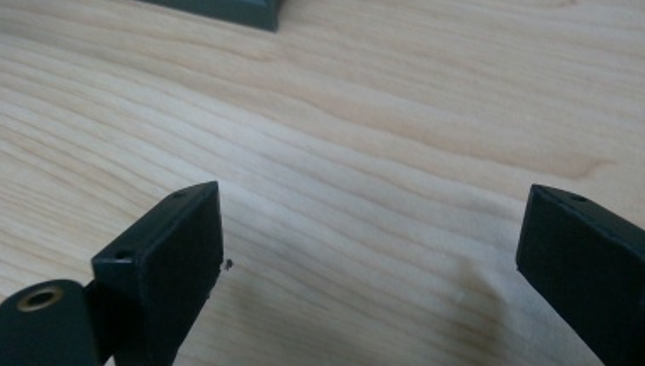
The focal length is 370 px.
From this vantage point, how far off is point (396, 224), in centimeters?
around 11.9 centimeters

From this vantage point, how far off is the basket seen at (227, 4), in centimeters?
around 16.6 centimeters

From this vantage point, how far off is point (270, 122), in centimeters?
around 14.0 centimeters

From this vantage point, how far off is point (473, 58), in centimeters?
around 15.7 centimeters

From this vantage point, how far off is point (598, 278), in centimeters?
around 6.9 centimeters

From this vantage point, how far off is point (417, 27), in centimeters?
around 16.7 centimeters

